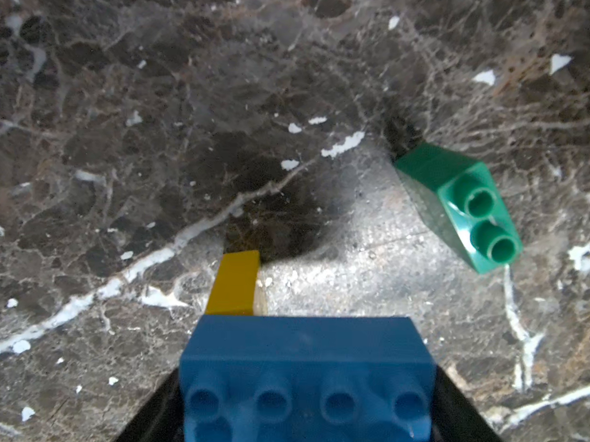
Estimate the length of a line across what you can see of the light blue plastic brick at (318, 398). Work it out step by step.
Physical size ≈ 5.8 cm
Endpoints: (183, 397), (430, 400)
Size in pixels = sqrt((430 - 183)^2 + (400 - 397)^2) = 247 px
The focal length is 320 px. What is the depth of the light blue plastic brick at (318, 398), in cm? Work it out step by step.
Depth = focal length * physical size / size in pixels = 320 * 5.8 / 247 = 7.5 cm
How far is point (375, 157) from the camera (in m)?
0.129
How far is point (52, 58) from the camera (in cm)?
11.4
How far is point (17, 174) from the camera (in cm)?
12.4
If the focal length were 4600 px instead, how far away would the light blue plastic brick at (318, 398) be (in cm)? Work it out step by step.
Depth = focal length * physical size / size in pixels = 4600 * 5.8 / 247 = 108.0 cm
